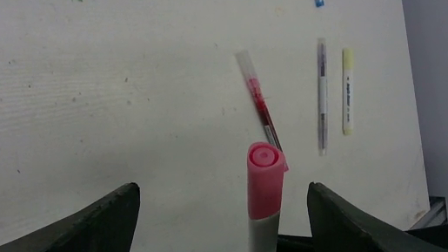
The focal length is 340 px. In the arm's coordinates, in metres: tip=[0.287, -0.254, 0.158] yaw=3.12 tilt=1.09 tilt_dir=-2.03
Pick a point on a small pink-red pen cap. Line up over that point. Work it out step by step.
Small pink-red pen cap: at (264, 158)
Where the gripper would land: (110, 179)
Offset right in the picture ≈ -0.018 m, after correcting for the viewing angle (in raw pixels, the point is right of the landing spot)
Offset up in the picture ≈ 0.014 m
Picture right, in the arm's axes = (cos(yaw), sin(yaw)) = (cos(3.12), sin(3.12)) = (-1.000, 0.022)
Picture up, in the arm's axes = (-sin(yaw), cos(yaw)) = (-0.022, -1.000)
Move = offset right * picture right + offset up * picture up = -0.018 * (-1.000, 0.022) + 0.014 * (-0.022, -1.000) = (0.018, -0.014) m
New position = tip + move = (0.287, -0.254) + (0.018, -0.014) = (0.305, -0.268) m
Length of the move = sqrt(0.018^2 + (-0.014)^2) = 0.023 m
Lined up to begin with (within 0.02 m)? 0.023 >= 0.02, so no
